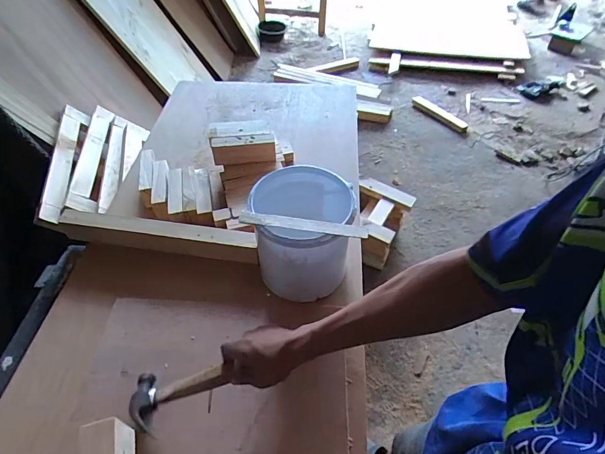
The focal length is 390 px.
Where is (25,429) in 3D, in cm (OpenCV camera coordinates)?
(-41.4, 30.2, 57.8)

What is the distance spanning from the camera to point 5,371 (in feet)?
2.235

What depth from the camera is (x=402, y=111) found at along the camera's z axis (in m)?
2.577

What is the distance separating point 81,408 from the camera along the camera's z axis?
609 millimetres

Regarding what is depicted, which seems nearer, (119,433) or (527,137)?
(119,433)

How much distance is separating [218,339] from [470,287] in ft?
1.473

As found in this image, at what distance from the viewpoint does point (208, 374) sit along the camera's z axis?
22.99 inches

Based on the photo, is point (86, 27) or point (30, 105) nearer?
point (30, 105)

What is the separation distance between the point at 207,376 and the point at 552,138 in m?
2.604

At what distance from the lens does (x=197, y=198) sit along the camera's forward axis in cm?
86.1

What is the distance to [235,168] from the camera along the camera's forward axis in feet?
3.044

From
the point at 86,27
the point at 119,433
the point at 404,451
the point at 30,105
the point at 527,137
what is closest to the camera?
the point at 119,433

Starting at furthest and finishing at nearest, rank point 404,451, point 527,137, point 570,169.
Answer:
point 527,137 → point 570,169 → point 404,451

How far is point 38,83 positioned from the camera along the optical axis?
1.585 metres

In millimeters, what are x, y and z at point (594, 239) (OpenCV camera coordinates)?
(226, 10, 299)

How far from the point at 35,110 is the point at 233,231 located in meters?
1.193

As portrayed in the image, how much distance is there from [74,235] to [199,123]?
619 millimetres

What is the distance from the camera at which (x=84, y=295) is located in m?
0.750

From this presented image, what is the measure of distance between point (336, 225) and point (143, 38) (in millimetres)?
2256

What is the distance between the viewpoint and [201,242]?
2.578 ft

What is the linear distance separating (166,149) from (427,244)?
124.6 cm

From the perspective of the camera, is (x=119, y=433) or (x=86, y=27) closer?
(x=119, y=433)

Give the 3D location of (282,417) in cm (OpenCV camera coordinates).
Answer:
(-3.1, 30.4, 61.6)
